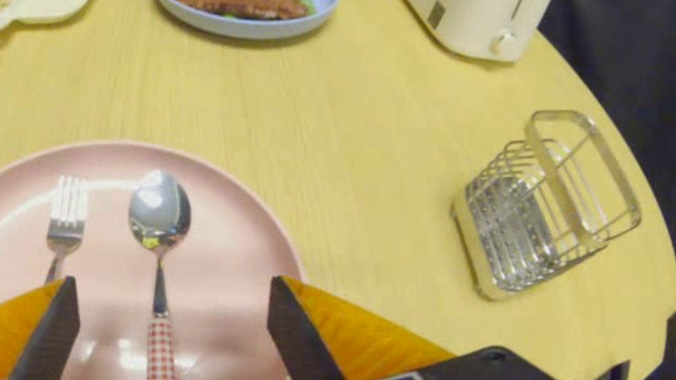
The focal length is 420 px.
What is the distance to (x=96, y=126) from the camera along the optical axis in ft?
0.885

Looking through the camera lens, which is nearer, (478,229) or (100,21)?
(478,229)

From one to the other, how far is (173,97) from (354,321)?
0.860 feet

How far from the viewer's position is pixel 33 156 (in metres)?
0.205

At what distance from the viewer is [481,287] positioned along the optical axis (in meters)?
0.285

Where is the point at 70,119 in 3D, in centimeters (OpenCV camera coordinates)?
(-19.8, -5.5, 26.5)

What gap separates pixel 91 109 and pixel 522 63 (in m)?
0.512

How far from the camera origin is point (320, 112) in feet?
1.146

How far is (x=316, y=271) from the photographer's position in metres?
0.271

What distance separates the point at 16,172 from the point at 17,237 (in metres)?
0.047

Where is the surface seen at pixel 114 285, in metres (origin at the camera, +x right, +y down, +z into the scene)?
(-0.120, 0.068, 0.212)

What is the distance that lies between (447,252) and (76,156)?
0.885 feet

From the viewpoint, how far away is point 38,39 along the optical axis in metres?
0.292

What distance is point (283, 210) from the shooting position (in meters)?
0.287

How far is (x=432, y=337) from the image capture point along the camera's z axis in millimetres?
269

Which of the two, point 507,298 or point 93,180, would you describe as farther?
point 507,298

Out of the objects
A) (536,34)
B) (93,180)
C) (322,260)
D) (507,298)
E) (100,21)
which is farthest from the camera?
(536,34)

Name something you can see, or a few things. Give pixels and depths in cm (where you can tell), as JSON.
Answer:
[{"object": "spoon", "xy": [160, 281], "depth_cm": 22.2}, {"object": "holder", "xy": [549, 202]}, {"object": "fork", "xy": [64, 222], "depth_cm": 21.6}]
